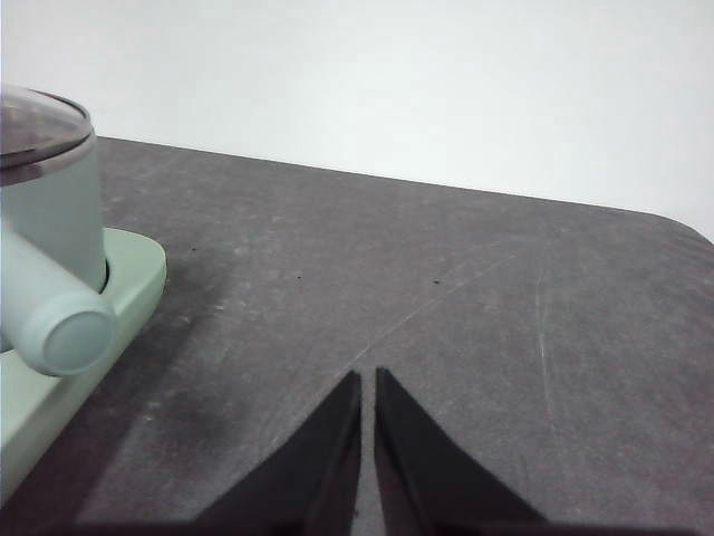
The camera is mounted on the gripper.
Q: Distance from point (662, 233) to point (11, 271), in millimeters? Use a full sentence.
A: distance from point (11, 271) to point (662, 233) is roughly 708 millimeters
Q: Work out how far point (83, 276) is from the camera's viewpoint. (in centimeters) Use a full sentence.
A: From the viewpoint of this photo, point (83, 276) is 26.5 centimeters away.
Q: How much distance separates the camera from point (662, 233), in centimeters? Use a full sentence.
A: The distance between the lens and point (662, 233) is 66.4 centimeters.
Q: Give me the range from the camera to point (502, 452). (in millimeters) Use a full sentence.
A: From the viewpoint of this photo, point (502, 452) is 298 millimeters away.
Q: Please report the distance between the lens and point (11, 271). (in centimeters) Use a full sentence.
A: From the lens, point (11, 271) is about 18.5 centimeters away.
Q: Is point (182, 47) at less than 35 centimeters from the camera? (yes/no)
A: no
